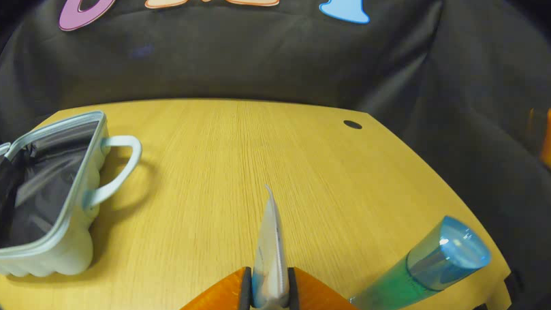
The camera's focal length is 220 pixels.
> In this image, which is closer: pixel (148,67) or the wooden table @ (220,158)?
the wooden table @ (220,158)
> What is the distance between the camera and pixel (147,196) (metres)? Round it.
0.24 metres
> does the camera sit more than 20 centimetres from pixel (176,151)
yes
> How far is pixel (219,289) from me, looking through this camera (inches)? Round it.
4 inches
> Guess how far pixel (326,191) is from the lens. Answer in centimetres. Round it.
30 centimetres
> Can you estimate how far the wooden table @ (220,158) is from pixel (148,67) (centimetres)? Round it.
42 centimetres
